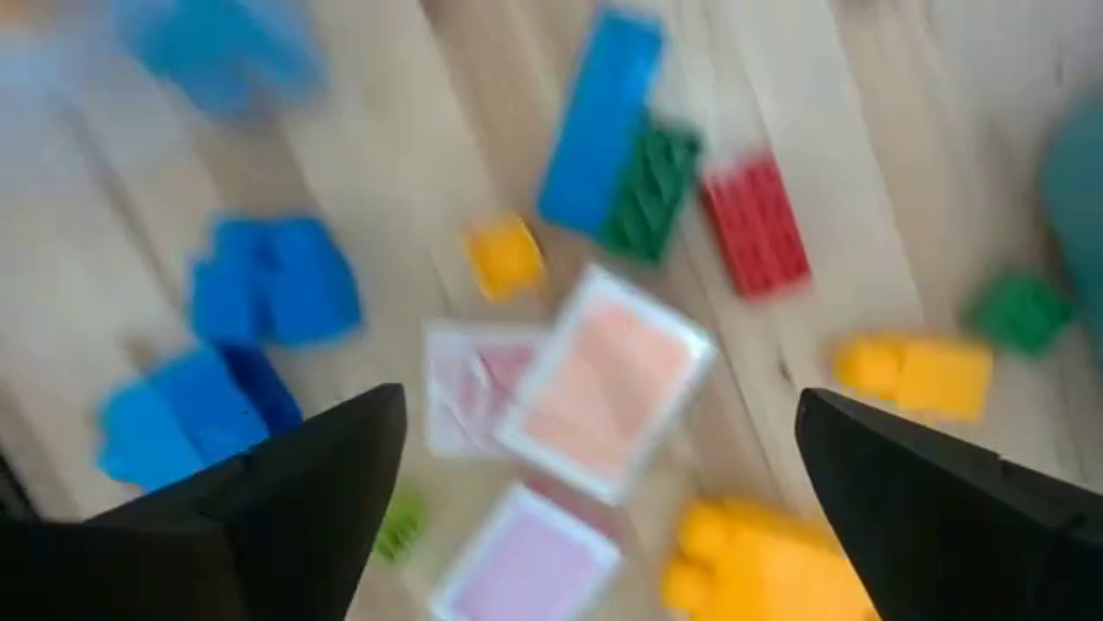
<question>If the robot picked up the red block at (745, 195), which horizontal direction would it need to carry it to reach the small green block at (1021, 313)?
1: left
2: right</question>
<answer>2</answer>
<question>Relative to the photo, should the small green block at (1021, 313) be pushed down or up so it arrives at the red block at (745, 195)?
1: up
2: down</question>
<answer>1</answer>
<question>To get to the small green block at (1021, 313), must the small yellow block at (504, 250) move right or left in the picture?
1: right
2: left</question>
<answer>1</answer>
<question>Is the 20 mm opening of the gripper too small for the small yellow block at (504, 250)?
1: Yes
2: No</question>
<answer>1</answer>
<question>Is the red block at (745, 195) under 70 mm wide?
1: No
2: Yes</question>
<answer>2</answer>
